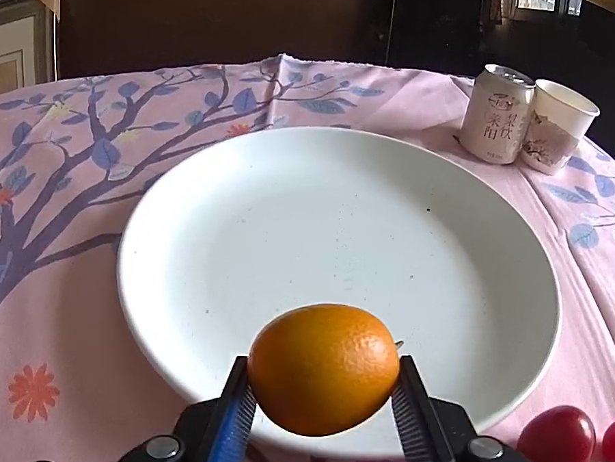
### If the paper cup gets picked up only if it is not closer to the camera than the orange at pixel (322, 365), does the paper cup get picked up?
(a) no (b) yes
b

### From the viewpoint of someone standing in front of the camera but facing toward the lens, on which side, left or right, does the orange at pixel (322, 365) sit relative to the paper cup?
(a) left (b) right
b

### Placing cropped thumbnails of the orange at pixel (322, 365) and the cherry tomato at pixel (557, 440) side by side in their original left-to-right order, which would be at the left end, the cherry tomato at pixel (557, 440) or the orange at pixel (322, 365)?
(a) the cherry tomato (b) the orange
b

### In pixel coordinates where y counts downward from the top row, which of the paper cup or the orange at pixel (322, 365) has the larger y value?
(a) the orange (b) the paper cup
a

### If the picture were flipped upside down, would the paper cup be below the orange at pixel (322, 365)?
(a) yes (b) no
a

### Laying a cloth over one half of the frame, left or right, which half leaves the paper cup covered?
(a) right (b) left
a

